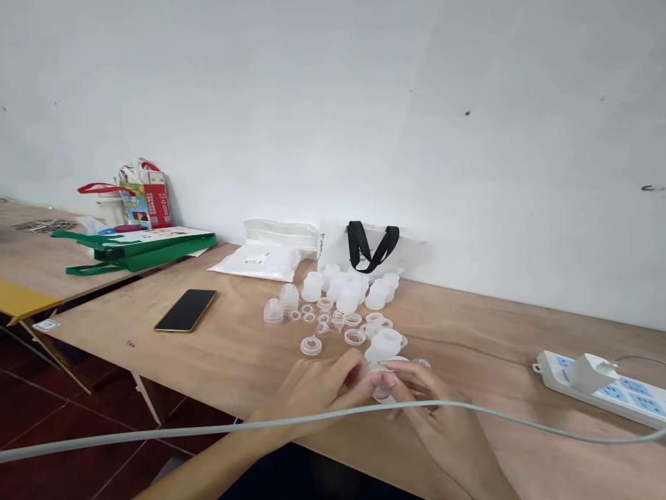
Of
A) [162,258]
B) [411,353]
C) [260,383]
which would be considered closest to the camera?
[260,383]

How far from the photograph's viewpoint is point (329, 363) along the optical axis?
273 mm

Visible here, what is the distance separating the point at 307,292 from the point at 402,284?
0.370 metres

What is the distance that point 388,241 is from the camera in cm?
60.2

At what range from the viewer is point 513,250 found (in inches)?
27.49

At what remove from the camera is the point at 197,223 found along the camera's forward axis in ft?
2.984

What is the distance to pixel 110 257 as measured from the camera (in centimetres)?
67.7

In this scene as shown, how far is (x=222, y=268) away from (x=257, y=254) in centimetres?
12.4

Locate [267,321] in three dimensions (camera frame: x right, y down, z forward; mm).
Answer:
(-149, 212, 506)

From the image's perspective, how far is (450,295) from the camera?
2.518 feet

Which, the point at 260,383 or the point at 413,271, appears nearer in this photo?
the point at 260,383

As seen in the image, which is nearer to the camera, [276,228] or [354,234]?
[354,234]

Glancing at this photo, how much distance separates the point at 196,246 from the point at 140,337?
1.562ft

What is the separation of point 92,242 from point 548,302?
4.372ft

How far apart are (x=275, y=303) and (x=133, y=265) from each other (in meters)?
0.479

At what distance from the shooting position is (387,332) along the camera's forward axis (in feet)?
1.352

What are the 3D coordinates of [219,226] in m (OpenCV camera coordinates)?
(-0.458, -0.127, 0.897)

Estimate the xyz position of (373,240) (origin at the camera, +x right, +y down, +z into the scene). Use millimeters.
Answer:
(104, -33, 622)

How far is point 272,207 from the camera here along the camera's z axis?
791 millimetres

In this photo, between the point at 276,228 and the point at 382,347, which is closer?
the point at 382,347

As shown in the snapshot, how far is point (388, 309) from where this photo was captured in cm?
64.2

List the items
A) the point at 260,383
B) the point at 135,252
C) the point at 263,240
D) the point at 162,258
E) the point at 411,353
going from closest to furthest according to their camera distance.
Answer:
the point at 260,383 → the point at 411,353 → the point at 135,252 → the point at 162,258 → the point at 263,240

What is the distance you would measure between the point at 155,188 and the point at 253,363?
859mm
